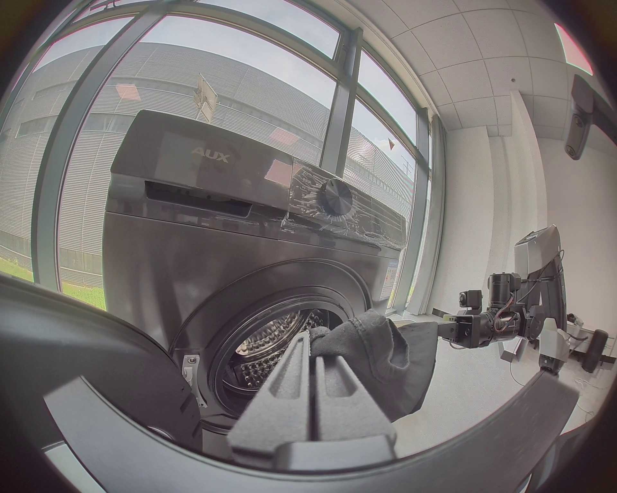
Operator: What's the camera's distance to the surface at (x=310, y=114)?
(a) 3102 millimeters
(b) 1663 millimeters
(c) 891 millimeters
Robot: c
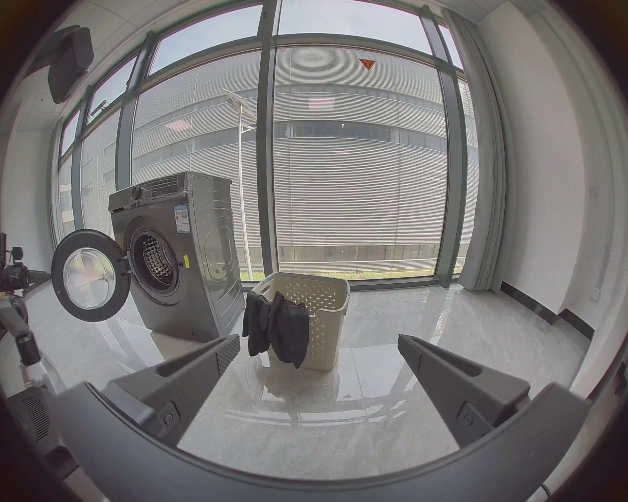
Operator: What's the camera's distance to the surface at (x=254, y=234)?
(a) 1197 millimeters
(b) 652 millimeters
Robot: a
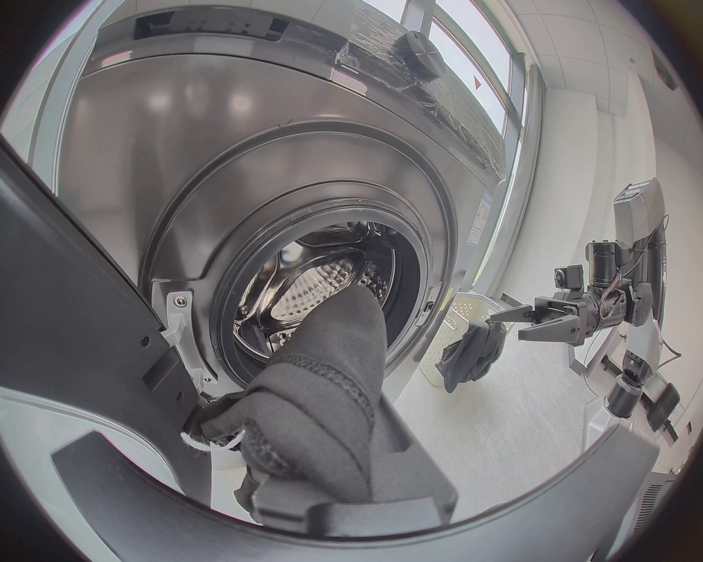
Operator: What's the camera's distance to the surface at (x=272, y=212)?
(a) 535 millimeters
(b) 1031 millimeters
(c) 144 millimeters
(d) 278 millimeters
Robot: c
